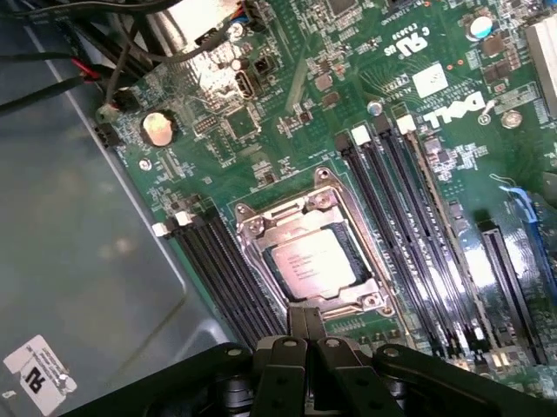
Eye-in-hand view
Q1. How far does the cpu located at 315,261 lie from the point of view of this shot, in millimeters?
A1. 206

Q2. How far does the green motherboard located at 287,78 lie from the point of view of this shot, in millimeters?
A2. 181

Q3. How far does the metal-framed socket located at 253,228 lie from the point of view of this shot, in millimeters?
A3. 212

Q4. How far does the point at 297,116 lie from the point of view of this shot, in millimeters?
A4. 187

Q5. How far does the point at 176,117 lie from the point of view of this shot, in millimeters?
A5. 206

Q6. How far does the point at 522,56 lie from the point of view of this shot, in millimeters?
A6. 151

